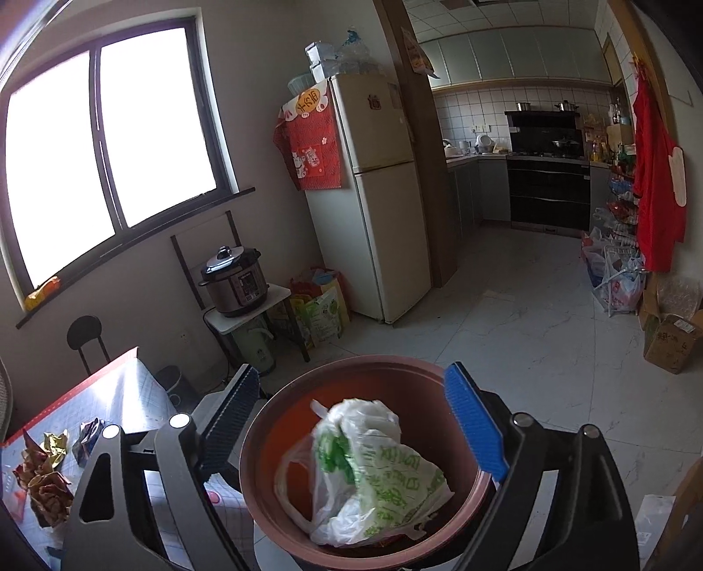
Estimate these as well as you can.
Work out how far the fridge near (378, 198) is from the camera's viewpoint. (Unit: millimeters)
Close to 1250 millimeters.

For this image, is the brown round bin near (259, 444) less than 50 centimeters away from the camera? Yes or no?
Yes.

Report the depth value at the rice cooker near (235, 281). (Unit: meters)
I'd estimate 1.048 meters.

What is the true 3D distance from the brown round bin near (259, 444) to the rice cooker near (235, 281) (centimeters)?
89.9 centimeters

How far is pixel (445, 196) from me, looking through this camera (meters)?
Maybe 1.635 meters.

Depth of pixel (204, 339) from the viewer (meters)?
About 1.359 meters from the camera.

